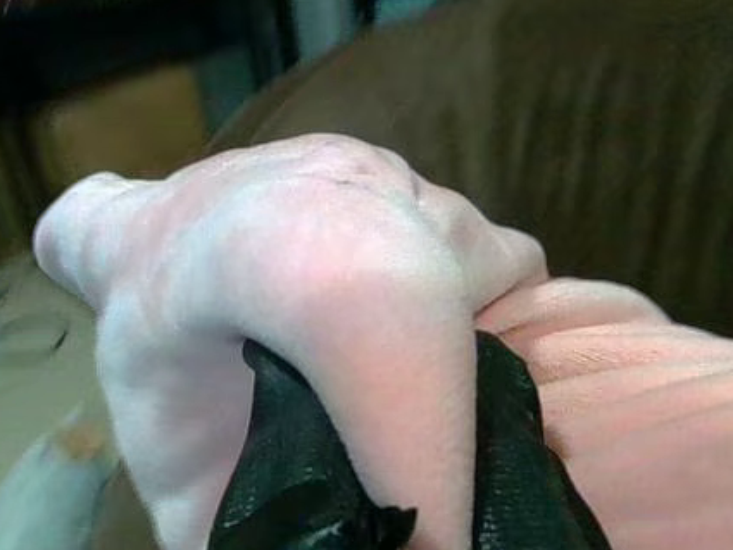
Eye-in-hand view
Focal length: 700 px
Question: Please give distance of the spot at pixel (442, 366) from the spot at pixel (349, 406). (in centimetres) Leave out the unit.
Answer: 0.9

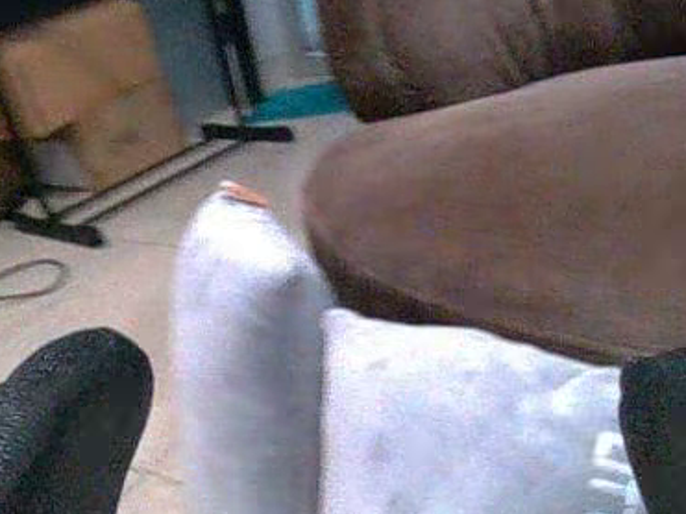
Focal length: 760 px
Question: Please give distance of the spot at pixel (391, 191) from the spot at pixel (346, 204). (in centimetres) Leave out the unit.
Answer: 4.6

